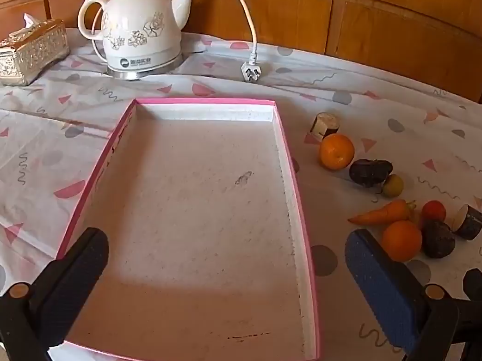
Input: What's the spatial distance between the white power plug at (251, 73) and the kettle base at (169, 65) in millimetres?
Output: 154
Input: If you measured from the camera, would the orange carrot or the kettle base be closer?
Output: orange carrot
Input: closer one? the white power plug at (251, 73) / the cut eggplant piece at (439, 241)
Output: cut eggplant piece
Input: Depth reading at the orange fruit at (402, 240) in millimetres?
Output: 204
